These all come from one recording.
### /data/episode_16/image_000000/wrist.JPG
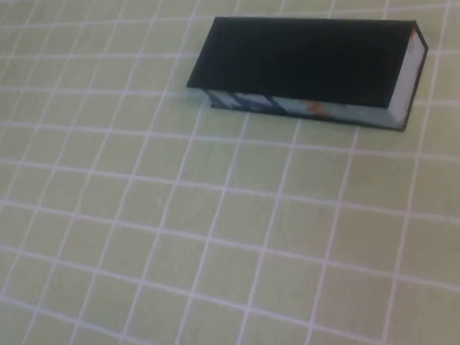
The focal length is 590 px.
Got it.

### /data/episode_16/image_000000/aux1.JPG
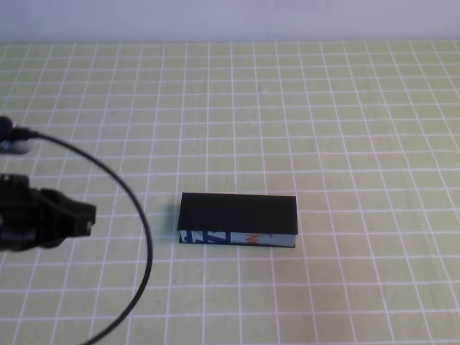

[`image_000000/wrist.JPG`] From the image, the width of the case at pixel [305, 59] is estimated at 7 cm.
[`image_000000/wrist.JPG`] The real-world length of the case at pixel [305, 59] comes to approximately 17 cm.
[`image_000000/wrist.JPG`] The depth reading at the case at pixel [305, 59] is 42 cm.
